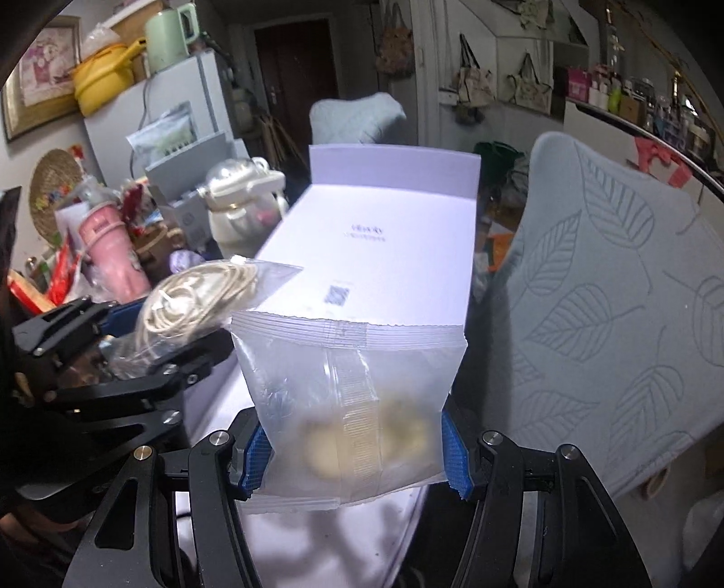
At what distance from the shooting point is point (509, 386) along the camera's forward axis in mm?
362

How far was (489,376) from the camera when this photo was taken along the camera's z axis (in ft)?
1.302

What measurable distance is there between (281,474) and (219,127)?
0.953m

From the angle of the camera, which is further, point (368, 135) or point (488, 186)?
point (488, 186)

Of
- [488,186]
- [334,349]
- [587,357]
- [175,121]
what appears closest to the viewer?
[334,349]

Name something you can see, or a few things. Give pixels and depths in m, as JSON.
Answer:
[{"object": "frosted sealed pouch", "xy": [349, 398], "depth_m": 0.086}]

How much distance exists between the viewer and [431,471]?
9.5cm

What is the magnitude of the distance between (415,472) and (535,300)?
1.102 feet

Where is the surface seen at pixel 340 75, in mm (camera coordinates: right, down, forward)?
(-202, -2911, 2570)

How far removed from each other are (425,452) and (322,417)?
0.042 metres

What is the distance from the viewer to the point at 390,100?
1.334ft

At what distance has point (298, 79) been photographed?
2.521 m

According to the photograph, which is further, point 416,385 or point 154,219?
point 154,219

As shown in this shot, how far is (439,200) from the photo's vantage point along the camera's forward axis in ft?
0.996

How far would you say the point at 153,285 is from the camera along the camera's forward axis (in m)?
0.401

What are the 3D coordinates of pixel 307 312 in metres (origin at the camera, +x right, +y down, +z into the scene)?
(-0.042, 0.003, 0.240)

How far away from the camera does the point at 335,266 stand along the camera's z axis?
264mm

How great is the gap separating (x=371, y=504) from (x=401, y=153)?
362 millimetres
